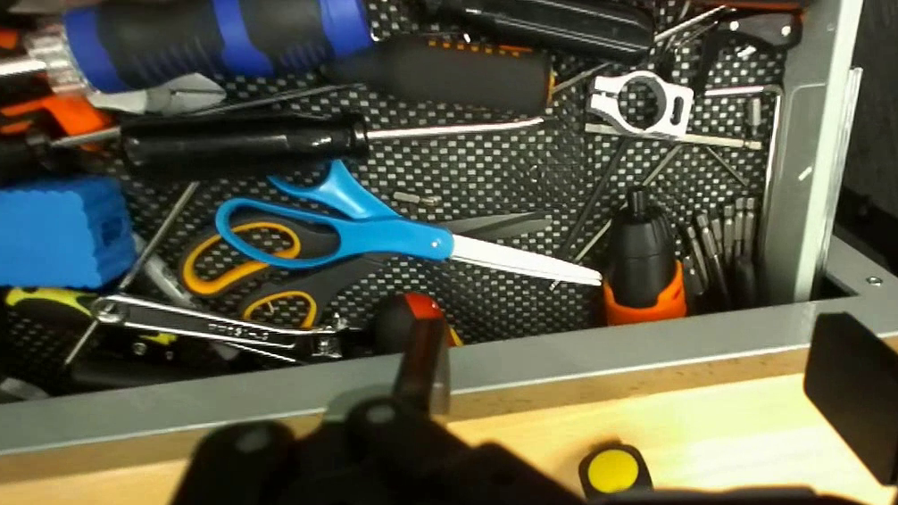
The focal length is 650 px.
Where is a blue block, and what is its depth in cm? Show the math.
Location: (44, 231)
Edge pixels: (40, 181), (52, 287)
Span in pixels = √((52 − 40)² + (287 − 181)²) = 107 px
Physical span ≈ 5.5 cm
Depth = focal length × physical span / span in pixels = 650 × 5.5 / 107 = 33.4 cm
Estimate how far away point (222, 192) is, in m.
0.37
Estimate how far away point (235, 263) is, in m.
0.40
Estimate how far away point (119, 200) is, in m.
0.35
